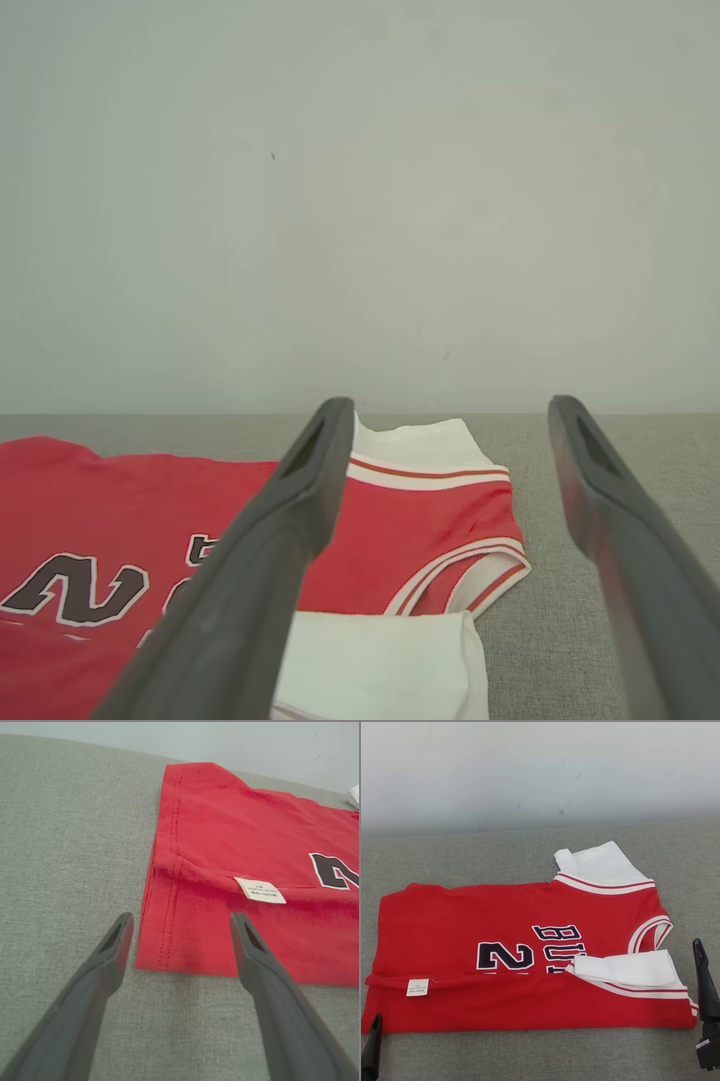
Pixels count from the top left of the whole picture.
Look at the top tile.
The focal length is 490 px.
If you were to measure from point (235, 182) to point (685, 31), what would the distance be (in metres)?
0.493

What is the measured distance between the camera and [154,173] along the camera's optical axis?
0.615m

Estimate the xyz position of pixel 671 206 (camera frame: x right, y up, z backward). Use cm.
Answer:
(32.8, 16.4, -46.8)

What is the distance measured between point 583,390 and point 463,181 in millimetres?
289

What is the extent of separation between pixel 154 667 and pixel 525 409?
0.593m

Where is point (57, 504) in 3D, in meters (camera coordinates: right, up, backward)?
(-0.201, -0.099, -0.376)

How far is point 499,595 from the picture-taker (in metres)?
0.245

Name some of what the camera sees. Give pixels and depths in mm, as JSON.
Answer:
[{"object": "garment", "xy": [77, 491], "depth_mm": 389}]

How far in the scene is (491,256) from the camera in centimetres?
54.3

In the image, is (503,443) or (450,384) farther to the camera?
(450,384)

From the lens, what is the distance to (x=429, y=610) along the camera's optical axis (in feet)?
0.764

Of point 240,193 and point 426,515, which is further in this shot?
point 240,193

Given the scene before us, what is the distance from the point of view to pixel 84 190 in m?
0.648

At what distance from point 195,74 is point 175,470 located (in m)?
0.418

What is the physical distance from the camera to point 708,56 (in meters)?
0.412

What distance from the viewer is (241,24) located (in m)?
0.526

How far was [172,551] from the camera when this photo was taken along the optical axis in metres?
0.318

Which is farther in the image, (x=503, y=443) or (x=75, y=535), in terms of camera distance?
(x=503, y=443)
